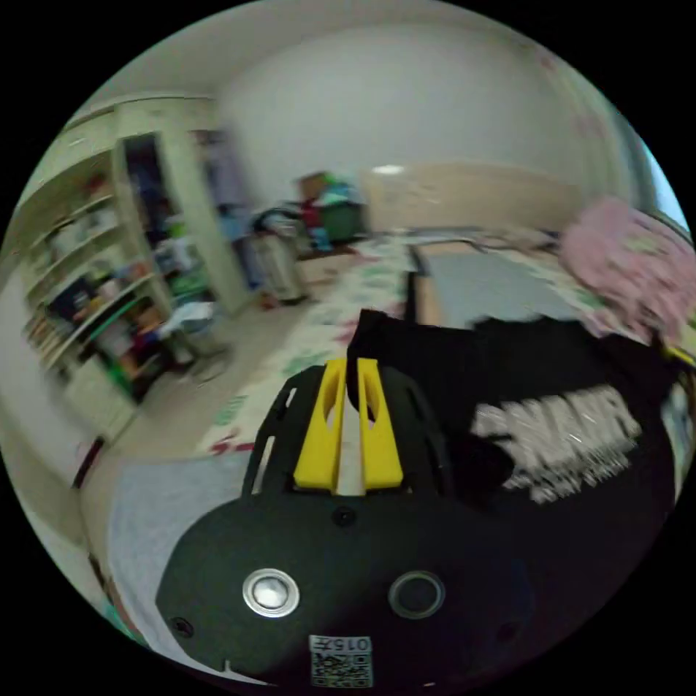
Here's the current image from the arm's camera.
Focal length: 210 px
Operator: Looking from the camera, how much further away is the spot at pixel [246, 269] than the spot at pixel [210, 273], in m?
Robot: 0.68m
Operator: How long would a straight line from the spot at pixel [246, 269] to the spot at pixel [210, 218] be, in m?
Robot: 0.90m
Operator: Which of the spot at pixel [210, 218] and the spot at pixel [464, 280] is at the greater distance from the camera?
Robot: the spot at pixel [210, 218]
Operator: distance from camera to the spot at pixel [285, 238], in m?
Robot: 1.89m
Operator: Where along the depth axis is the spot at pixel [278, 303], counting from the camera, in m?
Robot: 2.35m
